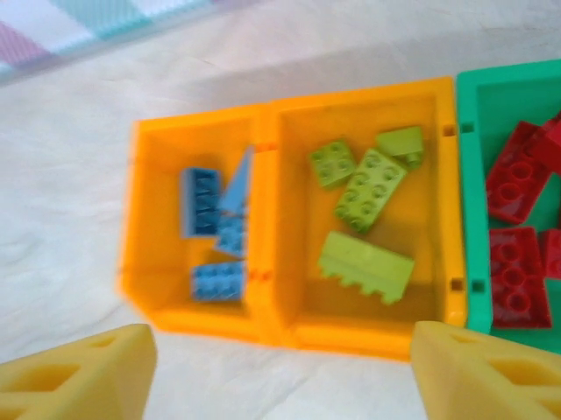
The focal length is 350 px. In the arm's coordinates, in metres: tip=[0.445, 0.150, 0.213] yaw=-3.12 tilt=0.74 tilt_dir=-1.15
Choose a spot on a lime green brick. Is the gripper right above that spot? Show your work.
Lime green brick: pixel (372, 267)
Where the gripper would land: (364, 303)
Offset right in the image ~ 0.012 m
Offset up in the image ~ 0.027 m
Image right, in the arm's axes = (cos(yaw), sin(yaw)) = (cos(-3.12), sin(-3.12)) = (-1.000, -0.022)
Image up, in the arm's axes = (-sin(yaw), cos(yaw)) = (0.022, -1.000)
Move = offset right * image right + offset up * image up = 0.012 * (-1.000, -0.022) + 0.027 * (0.022, -1.000) = (-0.011, -0.027) m
New position = tip + move = (0.445, 0.150) + (-0.011, -0.027) = (0.434, 0.123) m
Distance to move = sqrt((-0.011)**2 + (-0.027)**2) = 0.029 m
Lined up (within 0.02 m)? 0.029 >= 0.02, so no
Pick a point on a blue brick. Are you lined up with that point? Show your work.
Blue brick: pixel (215, 282)
Where the gripper would land: (364, 303)
Offset right in the image ~ -0.124 m
Offset up in the image ~ 0.018 m
Image right, in the arm's axes = (cos(yaw), sin(yaw)) = (cos(-3.12), sin(-3.12)) = (-1.000, -0.022)
Image up, in the arm's axes = (-sin(yaw), cos(yaw)) = (0.022, -1.000)
Move = offset right * image right + offset up * image up = -0.124 * (-1.000, -0.022) + 0.018 * (0.022, -1.000) = (0.124, -0.015) m
New position = tip + move = (0.445, 0.150) + (0.124, -0.015) = (0.569, 0.135) m
Distance to move = sqrt(0.124**2 + (-0.015)**2) = 0.125 m
Lined up (within 0.02 m)? 0.125 >= 0.02, so no
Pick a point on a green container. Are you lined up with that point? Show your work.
Green container: pixel (500, 96)
Where the gripper would land: (364, 303)
Offset right in the image ~ 0.096 m
Offset up in the image ~ 0.124 m
Image right, in the arm's axes = (cos(yaw), sin(yaw)) = (cos(-3.12), sin(-3.12)) = (-1.000, -0.022)
Image up, in the arm's axes = (-sin(yaw), cos(yaw)) = (0.022, -1.000)
Move = offset right * image right + offset up * image up = 0.096 * (-1.000, -0.022) + 0.124 * (0.022, -1.000) = (-0.093, -0.126) m
New position = tip + move = (0.445, 0.150) + (-0.093, -0.126) = (0.352, 0.024) m
Distance to move = sqrt((-0.093)**2 + (-0.126)**2) = 0.157 m
Lined up (within 0.02 m)? 0.157 >= 0.02, so no
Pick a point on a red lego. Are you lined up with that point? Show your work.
Red lego: pixel (521, 305)
Where the gripper would land: (364, 303)
Offset right in the image ~ 0.101 m
Offset up in the image ~ 0.000 m
Image right, in the arm's axes = (cos(yaw), sin(yaw)) = (cos(-3.12), sin(-3.12)) = (-1.000, -0.022)
Image up, in the arm's axes = (-sin(yaw), cos(yaw)) = (0.022, -1.000)
Move = offset right * image right + offset up * image up = 0.101 * (-1.000, -0.022) + 0.000 * (0.022, -1.000) = (-0.101, -0.002) m
New position = tip + move = (0.445, 0.150) + (-0.101, -0.002) = (0.344, 0.148) m
Distance to move = sqrt((-0.101)**2 + (-0.002)**2) = 0.101 m
Lined up (within 0.02 m)? 0.101 >= 0.02, so no
